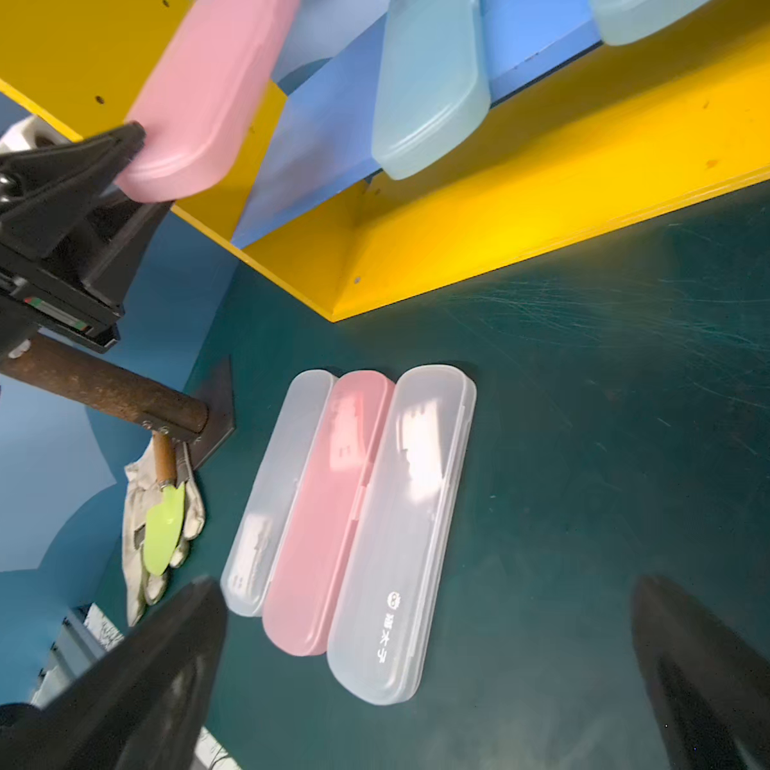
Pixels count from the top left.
Is the pink plastic case at (298, 607) left or right of the gripper, and by how much? Give it in cm. Digits only. Use signs: + is left. 9.7
How far away does the pink plastic case at (298, 607) sit from the point where this was shot? Give it in cm. Digits only. 34.7
